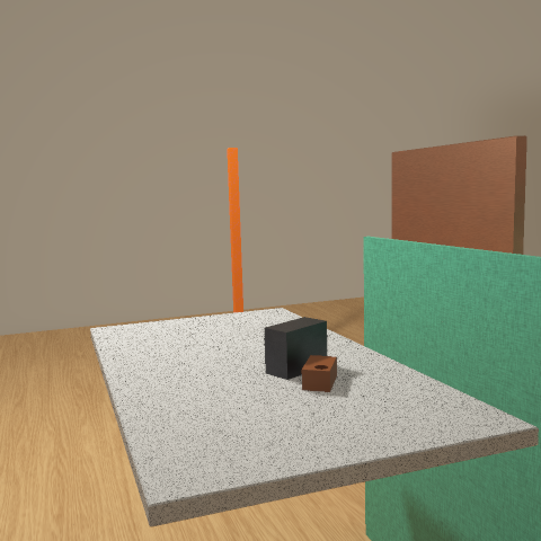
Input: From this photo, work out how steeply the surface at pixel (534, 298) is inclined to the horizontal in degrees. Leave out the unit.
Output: 90
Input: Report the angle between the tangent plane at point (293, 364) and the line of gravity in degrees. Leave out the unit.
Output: 0
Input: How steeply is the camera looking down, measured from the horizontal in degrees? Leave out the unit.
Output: 8
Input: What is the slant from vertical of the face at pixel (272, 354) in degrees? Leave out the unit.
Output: 0
